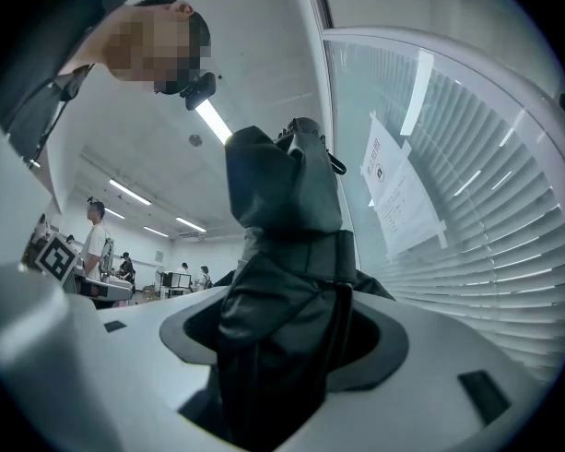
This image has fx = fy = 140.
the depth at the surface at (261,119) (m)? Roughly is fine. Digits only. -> 2.0
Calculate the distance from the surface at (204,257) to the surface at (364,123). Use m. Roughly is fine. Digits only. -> 6.4
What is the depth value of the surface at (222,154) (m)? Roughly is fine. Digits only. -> 2.7
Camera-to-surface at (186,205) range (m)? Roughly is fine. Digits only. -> 4.3
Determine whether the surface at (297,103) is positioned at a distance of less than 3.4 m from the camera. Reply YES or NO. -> YES
